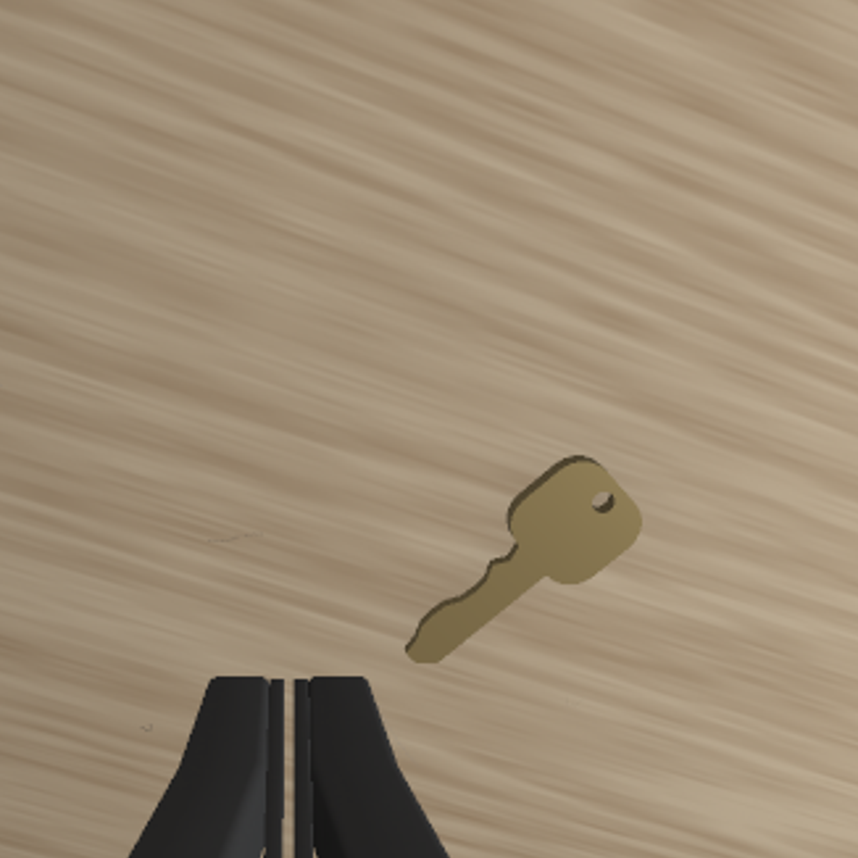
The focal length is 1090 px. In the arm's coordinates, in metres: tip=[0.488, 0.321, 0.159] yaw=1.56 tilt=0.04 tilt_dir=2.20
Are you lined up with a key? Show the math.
Key: at (540, 548)
Where the gripper would land: (277, 507)
Offset right in the image ≈ 0.046 m
Offset up in the image ≈ -0.007 m
Image right, in the arm's axes = (cos(yaw), sin(yaw)) = (cos(1.56), sin(1.56)) = (0.011, 1.000)
Image up, in the arm's axes = (-sin(yaw), cos(yaw)) = (-1.000, 0.011)
Move = offset right * image right + offset up * image up = 0.046 * (0.011, 1.000) + (-0.007) * (-1.000, 0.011) = (0.008, 0.046) m
New position = tip + move = (0.488, 0.321) + (0.008, 0.046) = (0.496, 0.367) m
Distance to move = sqrt(0.008^2 + 0.046^2) = 0.047 m
Lined up (within 0.02 m)? 0.047 >= 0.02, so no
